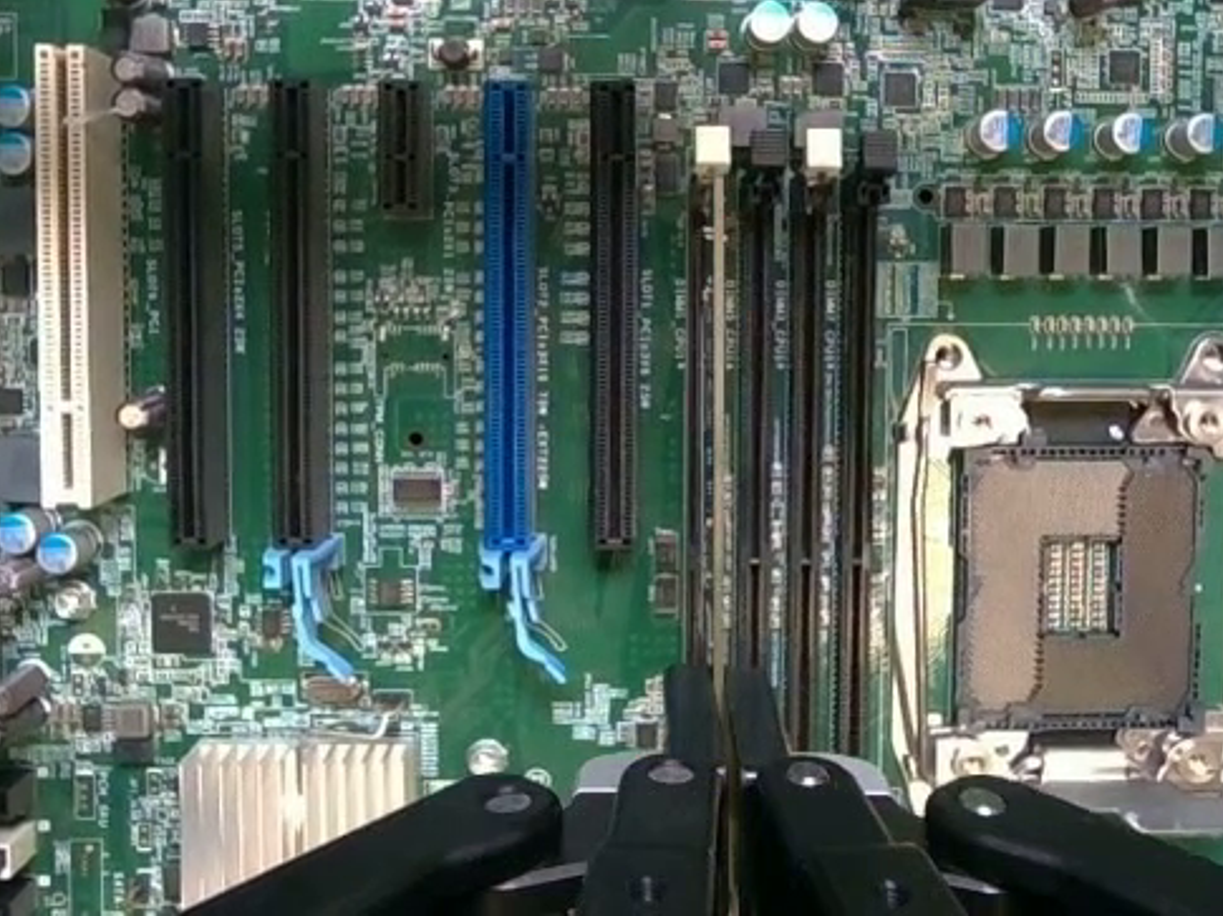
Could you tell me the width of the empty CPU socket? [cm] Leave out the unit.
=> 4.9
